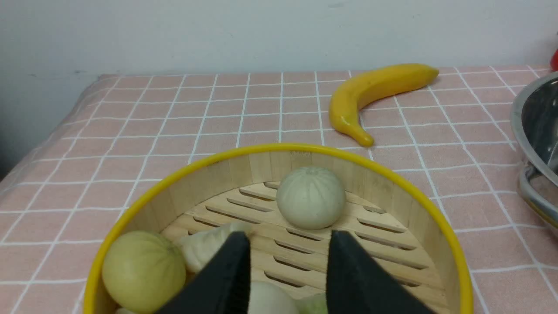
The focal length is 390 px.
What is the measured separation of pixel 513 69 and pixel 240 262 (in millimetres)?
564

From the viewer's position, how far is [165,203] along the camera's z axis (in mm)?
326

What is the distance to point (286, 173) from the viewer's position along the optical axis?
0.371 metres

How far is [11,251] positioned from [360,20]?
1.540 ft

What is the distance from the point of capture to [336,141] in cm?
42.8

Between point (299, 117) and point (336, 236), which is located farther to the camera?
point (299, 117)

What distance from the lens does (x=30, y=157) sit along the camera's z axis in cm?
43.4

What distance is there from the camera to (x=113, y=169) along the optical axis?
0.409 metres

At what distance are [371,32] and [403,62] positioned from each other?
0.224ft

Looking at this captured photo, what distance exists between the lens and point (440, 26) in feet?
1.731

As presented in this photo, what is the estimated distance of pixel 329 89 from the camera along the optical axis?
52.0cm

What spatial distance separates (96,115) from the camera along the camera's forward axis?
496mm

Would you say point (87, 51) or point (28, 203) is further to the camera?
point (87, 51)

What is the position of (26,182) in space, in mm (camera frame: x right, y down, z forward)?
(-256, 20, 399)

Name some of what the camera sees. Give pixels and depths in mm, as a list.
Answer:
- steamer (392, 196): 325 mm

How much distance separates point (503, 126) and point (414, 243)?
21.1 cm

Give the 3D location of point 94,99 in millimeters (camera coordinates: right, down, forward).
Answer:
(-250, -84, 532)

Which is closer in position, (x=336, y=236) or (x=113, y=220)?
(x=336, y=236)
